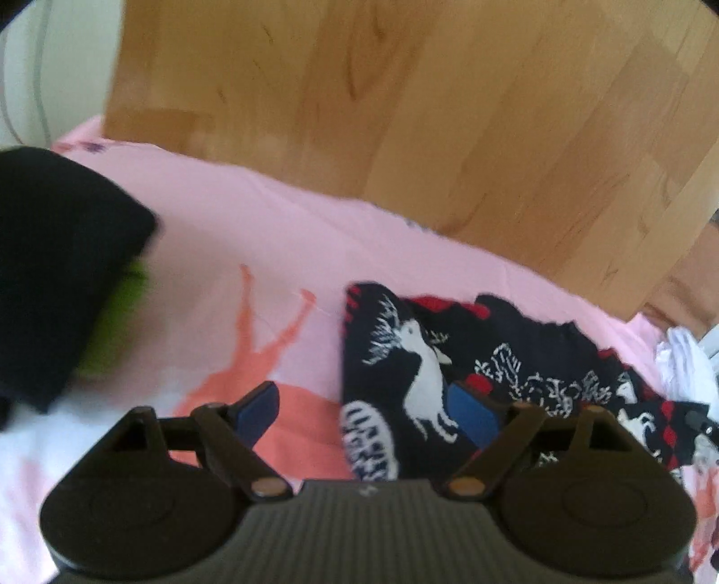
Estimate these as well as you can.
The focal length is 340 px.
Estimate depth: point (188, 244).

about 8.8 in

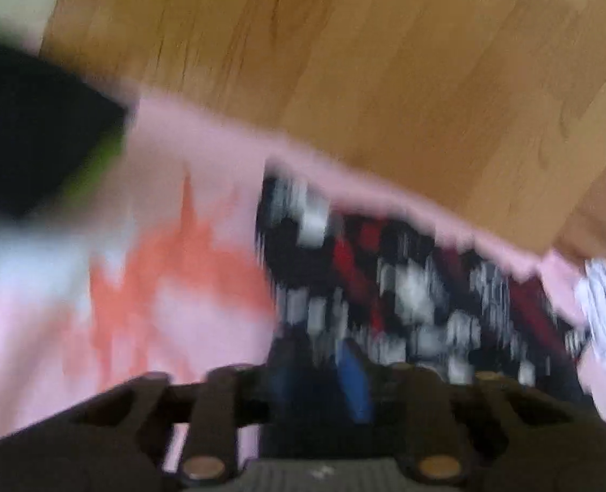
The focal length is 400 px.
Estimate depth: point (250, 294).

about 9.9 in

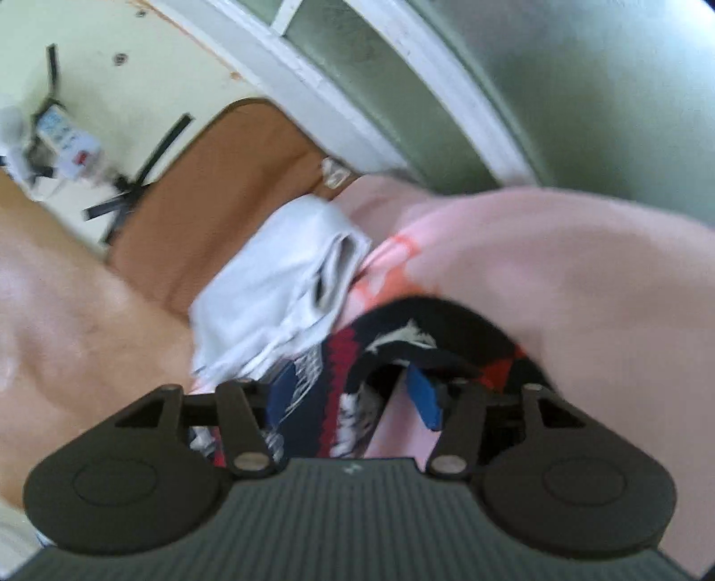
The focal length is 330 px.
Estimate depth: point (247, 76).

about 12.8 in

